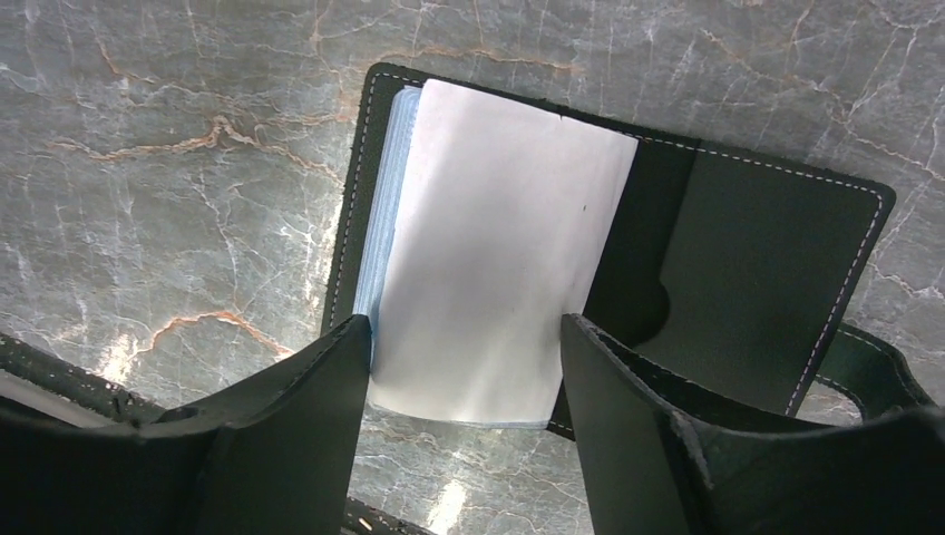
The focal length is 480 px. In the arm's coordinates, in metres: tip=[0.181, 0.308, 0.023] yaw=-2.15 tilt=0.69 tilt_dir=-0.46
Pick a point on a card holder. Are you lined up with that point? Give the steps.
Card holder: pixel (746, 229)
Going straight down, the gripper lands at: (466, 324)
Error right in the image: about 0.081 m
Error up in the image: about 0.030 m
Image right, in the arm's axes = (cos(yaw), sin(yaw)) = (cos(-2.15), sin(-2.15)) = (-0.547, -0.837)
Image up, in the arm's axes = (-sin(yaw), cos(yaw)) = (0.837, -0.547)
Move = error right * image right + error up * image up = 0.081 * (-0.547, -0.837) + 0.030 * (0.837, -0.547) = (-0.019, -0.084) m
New position = tip + move = (0.181, 0.308) + (-0.019, -0.084) = (0.162, 0.224) m
Length of the move = sqrt((-0.019)^2 + (-0.084)^2) = 0.086 m
Lined up (within 0.02 m)? 0.086 >= 0.02, so no
